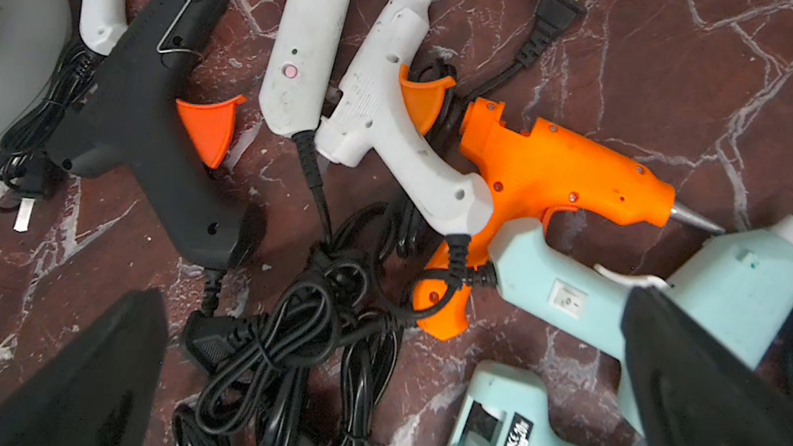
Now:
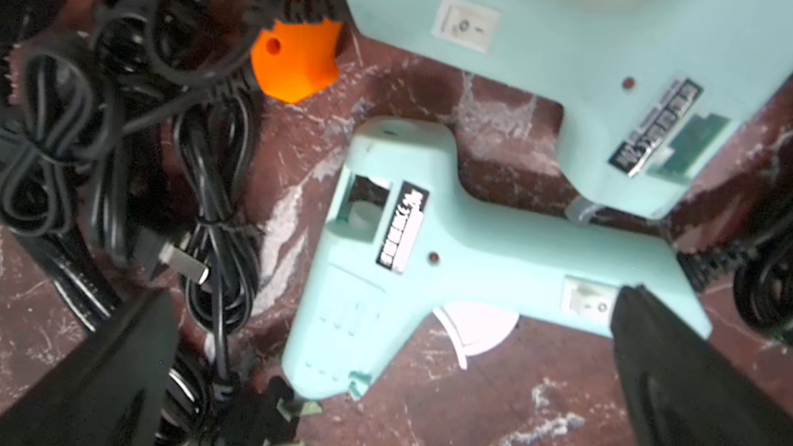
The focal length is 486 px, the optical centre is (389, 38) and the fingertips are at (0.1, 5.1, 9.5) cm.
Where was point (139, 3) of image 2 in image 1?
[353, 256]
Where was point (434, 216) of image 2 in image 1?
out of view
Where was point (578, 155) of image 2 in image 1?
[637, 405]
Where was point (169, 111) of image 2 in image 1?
[359, 337]
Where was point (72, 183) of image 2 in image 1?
[266, 389]
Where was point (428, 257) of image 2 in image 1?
out of view
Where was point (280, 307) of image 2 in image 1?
out of view
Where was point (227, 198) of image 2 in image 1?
[370, 417]
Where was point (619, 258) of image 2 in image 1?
out of view
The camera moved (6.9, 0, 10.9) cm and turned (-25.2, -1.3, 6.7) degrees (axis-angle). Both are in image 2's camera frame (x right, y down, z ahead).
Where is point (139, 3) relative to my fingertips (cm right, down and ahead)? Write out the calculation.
Match in image 1: (353, 256)
Lens distortion: small
With the camera's turn undone = (353, 256) rotated by (25.2, 1.3, -6.7) degrees = (378, 31)
Shift in x = 378 - 139 = 239 px
Pixels from centre = 378 - 389 = -11 px
Depth = (focal length × move right - pixels from centre × move ahead) / shift = (486 × 6.9 - (-11) × 10.9) / 239 = (3353.4 - (-119.9)) / 239 = 3473.3 / 239 = 14.5 cm
Right of the camera = (x - centre x) × depth / focal length = (139 - 389) × 14.5 / 486 = -7.5 cm
Down from the camera = (y - centre y) × depth / focal length = (3 - 38) × 14.5 / 486 = -1.0 cm
Offset = (right, down, depth) - fingertips = (-7.5, -1.0, 14.5) - (0.1, 5.1, 9.5) = (-7.6, -6.1, 5.0) cm
Would closing now pinch that exact spot? no
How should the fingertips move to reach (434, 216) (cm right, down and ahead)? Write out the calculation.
Match in image 1: out of view, so can't triangulate
Estimated depth ≈ 15.1 cm
Right of the camera ≈ 1.4 cm
Down from the camera ≈ 5.2 cm
Offset = (right, down, depth) - fingertips = (1.4, 5.2, 15.1) - (0.1, 5.1, 9.5) = (1.3, 0.1, 5.6) cm
Would closing now pinch that exact spot? no
